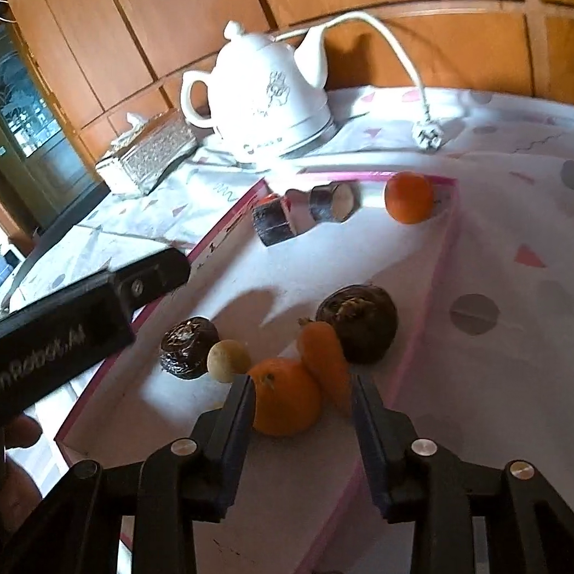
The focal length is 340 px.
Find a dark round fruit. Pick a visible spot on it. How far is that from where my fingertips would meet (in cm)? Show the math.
Where the fingertips would meet: at (305, 385), depth ≈ 12.9 cm
Dark round fruit: at (363, 315), depth ≈ 16.8 cm
Ahead = object depth - fingertip depth = 16.8 - 12.9 = 3.9 cm
Right of the fingertips ≈ 3.0 cm
Down from the fingertips ≈ -2.5 cm
Total distance = sqrt(ahead^2 + right^2 + down^2) = sqrt(3.9^2 + 3.0^2 + (-2.5)^2) = 5.5 cm
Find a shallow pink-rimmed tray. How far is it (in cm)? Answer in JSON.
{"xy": [299, 482], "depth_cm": 14.3}
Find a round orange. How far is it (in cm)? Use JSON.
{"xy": [287, 391], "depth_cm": 14.8}
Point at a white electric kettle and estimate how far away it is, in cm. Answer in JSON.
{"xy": [269, 102], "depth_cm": 34.0}
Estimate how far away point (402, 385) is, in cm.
16.2
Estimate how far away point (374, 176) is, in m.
0.253
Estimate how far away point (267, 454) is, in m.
0.158
